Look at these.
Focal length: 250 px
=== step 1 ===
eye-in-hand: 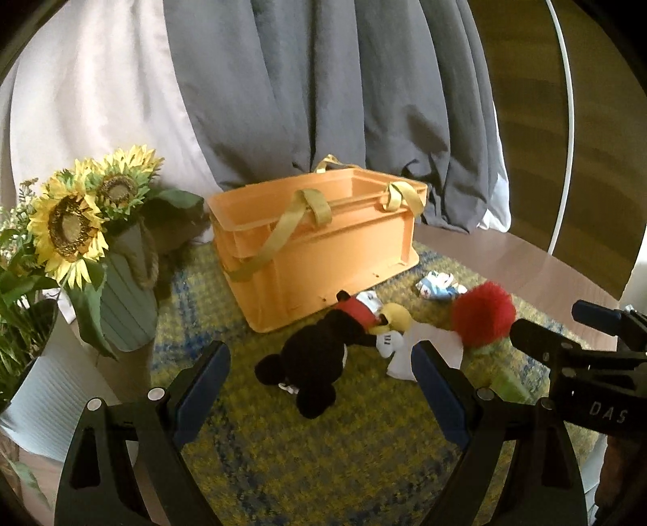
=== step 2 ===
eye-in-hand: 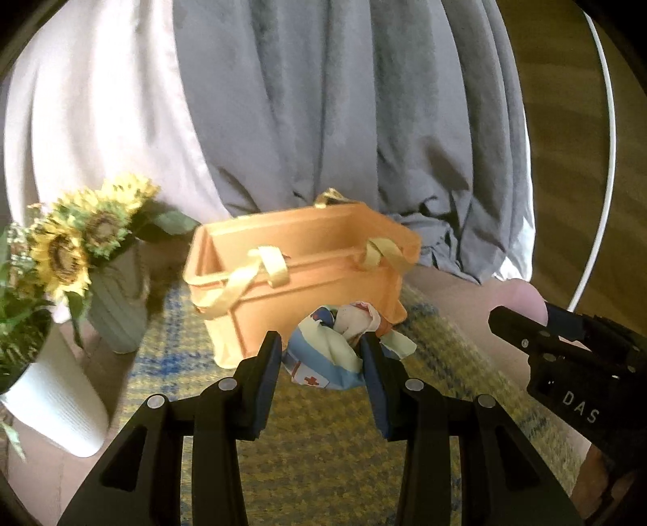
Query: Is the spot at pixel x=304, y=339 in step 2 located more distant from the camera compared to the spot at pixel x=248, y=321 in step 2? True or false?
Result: false
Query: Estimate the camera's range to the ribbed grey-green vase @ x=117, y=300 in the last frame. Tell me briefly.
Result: Estimated at 10.4 inches.
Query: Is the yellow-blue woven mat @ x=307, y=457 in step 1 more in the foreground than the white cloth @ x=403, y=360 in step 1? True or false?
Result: true
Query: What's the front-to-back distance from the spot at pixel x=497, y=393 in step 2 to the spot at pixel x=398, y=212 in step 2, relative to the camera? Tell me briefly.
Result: Around 13.0 inches, I think.
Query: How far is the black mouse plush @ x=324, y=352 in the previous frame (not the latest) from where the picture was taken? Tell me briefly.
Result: Maybe 8.3 inches.
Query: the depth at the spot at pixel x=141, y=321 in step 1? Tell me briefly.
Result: Somewhere near 10.6 inches.
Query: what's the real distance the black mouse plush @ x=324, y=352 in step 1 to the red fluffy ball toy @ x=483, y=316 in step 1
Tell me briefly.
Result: approx 6.5 inches
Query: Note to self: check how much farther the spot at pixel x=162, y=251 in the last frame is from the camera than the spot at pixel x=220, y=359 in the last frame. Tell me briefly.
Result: 5.6 inches behind.
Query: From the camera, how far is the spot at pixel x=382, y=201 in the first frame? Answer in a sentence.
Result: The depth is 11.5 inches.
